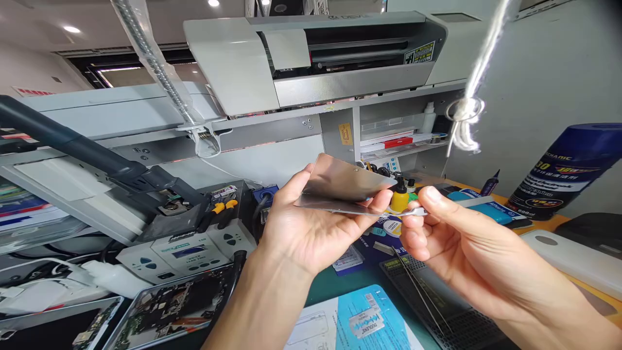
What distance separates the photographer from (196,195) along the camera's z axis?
331 mm

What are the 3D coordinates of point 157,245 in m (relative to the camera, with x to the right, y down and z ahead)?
(-0.254, 0.157, 0.261)

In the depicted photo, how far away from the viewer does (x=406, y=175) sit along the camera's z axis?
55.8 centimetres

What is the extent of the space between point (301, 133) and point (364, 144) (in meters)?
0.208

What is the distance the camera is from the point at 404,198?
377mm

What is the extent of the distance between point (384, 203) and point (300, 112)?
0.244 m

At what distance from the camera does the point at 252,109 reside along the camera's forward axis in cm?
24.9

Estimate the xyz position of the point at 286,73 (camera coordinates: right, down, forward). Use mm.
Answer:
(-38, -234, 271)

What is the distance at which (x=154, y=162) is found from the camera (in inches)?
16.07

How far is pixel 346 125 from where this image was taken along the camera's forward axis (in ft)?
1.151

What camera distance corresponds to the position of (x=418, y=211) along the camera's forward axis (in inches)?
4.97

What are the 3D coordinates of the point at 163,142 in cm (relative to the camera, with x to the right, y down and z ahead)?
(-36.5, -10.9, 39.1)

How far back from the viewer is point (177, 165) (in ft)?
1.551

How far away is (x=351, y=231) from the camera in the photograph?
15.0 cm
